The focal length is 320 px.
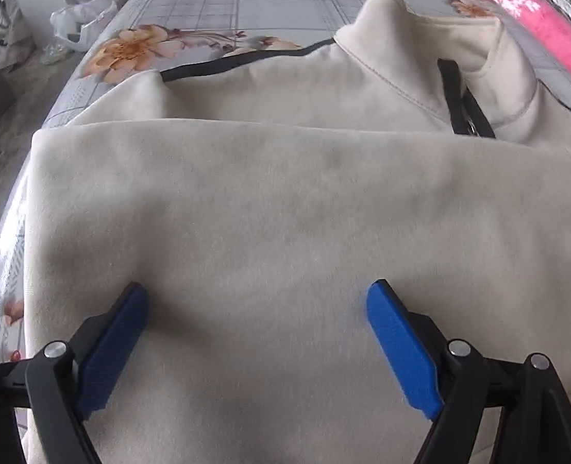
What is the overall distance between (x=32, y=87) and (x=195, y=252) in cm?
136.0

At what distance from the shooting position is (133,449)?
8.4 cm

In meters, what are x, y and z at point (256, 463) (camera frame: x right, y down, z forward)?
(-0.008, 0.083, 0.091)

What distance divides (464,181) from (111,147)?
0.17 meters

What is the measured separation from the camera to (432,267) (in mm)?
126

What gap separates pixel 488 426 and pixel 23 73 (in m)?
1.68

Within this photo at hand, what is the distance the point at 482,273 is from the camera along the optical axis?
0.408 feet

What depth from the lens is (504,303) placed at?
4.73 inches

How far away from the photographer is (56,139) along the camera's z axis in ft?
0.41

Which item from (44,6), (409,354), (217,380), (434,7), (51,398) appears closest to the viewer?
(51,398)

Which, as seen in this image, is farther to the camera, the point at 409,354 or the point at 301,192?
the point at 301,192

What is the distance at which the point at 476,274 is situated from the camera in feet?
0.41

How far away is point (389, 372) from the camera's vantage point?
0.360 ft

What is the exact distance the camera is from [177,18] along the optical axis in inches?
9.05

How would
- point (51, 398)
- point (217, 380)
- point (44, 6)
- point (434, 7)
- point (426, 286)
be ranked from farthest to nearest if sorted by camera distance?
point (44, 6) > point (434, 7) > point (426, 286) > point (217, 380) > point (51, 398)

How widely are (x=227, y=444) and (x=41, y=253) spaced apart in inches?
4.03

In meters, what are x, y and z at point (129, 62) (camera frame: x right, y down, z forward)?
(-0.118, -0.128, 0.194)

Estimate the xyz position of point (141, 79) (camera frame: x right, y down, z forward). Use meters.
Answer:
(-0.084, -0.089, 0.156)

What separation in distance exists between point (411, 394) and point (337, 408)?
0.124ft

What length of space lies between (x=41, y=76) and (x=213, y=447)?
1459mm

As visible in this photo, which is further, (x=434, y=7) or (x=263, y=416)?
(x=434, y=7)

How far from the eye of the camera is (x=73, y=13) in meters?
0.84

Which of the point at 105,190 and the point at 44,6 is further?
the point at 44,6
